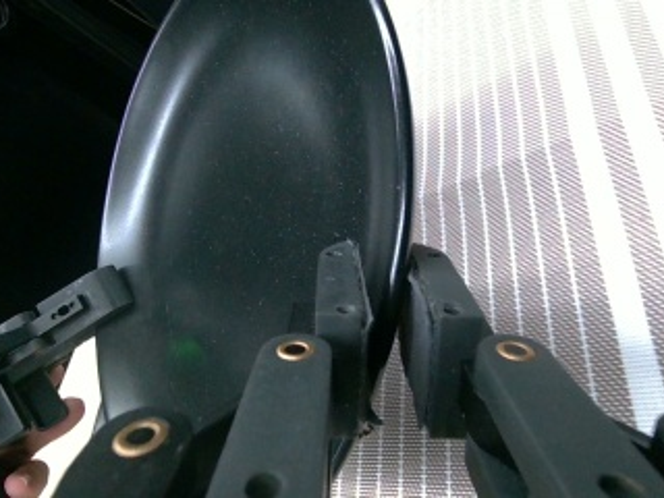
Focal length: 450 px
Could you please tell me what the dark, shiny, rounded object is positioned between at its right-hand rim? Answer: Its right-hand rim is between the two jaws of the gripper in the foreground.
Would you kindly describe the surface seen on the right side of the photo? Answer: It is a light, woven-looking surface with pale stripes.
What depth does the camera see the pan at 254,177 at? Roughly is fine. Answer: 19 cm.
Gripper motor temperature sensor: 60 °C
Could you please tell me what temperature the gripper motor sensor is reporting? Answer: 60 °C
I'd like to know the distance between the spot at 194,312 and the pan at 254,177. Roughly is fine. Answer: 7 cm.
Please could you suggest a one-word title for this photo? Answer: Grip
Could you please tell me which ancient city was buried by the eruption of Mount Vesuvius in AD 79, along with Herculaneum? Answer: The Roman city of Pompeii was buried by that eruption.
